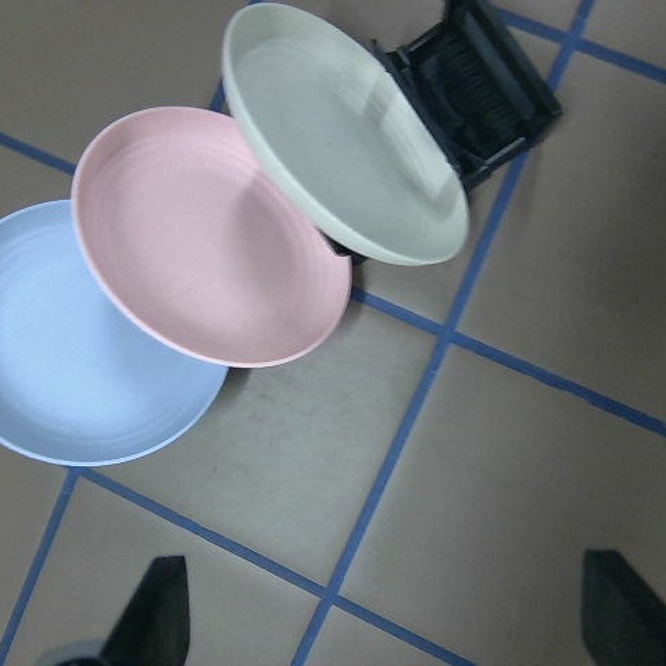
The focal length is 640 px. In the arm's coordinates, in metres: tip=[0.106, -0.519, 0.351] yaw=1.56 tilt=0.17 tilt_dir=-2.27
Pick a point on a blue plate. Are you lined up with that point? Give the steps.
Blue plate: pixel (45, 366)
Spot straight below the gripper: (408, 403)
Gap right in the image ≈ -0.270 m
Gap up in the image ≈ 0.035 m
Image right, in the arm's axes = (cos(yaw), sin(yaw)) = (cos(1.56), sin(1.56)) = (0.011, 1.000)
Image up, in the arm's axes = (-sin(yaw), cos(yaw)) = (-1.000, 0.011)
Move = gap right × image right + gap up × image up = -0.270 × (0.011, 1.000) + 0.035 × (-1.000, 0.011) = (-0.038, -0.270) m
New position = tip + move = (0.106, -0.519) + (-0.038, -0.270) = (0.068, -0.789) m
Length of the move = √((-0.038)² + (-0.270)²) = 0.273 m
Lined up (within 0.02 m)? 0.273 ≥ 0.02, so no
